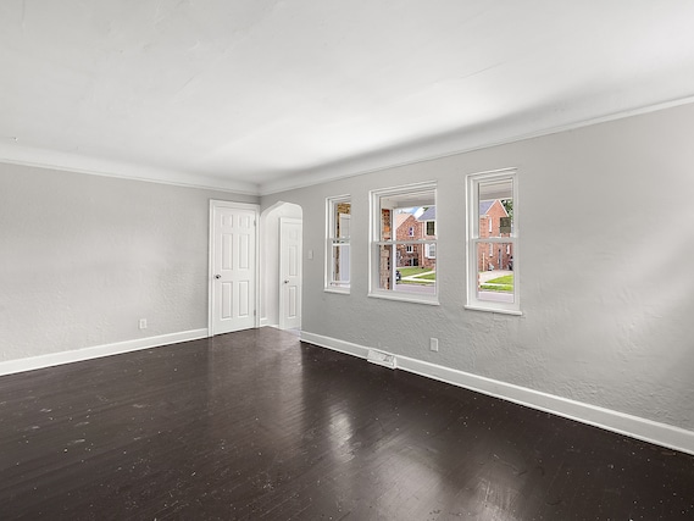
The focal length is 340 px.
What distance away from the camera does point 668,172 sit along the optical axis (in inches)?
93.3

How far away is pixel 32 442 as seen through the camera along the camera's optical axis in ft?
8.07

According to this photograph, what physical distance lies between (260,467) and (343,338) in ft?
8.36

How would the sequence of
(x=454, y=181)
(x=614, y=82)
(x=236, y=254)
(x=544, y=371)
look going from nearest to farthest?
(x=614, y=82) → (x=544, y=371) → (x=454, y=181) → (x=236, y=254)

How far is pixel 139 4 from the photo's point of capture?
1.62 meters

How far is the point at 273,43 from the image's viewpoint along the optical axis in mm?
1927

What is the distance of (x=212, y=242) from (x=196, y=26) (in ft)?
13.3

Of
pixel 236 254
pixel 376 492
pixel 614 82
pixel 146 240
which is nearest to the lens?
pixel 376 492

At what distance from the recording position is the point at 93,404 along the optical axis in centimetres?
308

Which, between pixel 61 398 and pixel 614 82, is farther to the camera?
pixel 61 398

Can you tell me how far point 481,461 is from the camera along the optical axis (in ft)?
7.22

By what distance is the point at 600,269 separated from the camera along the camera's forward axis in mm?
2642

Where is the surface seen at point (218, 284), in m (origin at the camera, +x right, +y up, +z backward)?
(-2.08, -0.40, -5.59)

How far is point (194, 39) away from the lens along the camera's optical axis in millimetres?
1887

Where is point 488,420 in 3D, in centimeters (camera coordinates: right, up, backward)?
(114, -129, -274)

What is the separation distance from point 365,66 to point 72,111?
2.50m

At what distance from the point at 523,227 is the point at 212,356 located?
3.91 meters

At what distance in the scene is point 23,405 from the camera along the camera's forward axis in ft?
10.0

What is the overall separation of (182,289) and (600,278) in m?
5.15

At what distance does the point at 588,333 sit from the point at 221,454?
9.47 feet

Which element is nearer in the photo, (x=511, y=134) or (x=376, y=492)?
(x=376, y=492)

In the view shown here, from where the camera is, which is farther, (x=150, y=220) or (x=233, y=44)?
(x=150, y=220)

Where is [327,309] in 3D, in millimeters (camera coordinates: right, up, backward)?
(-271, -694, -4866)
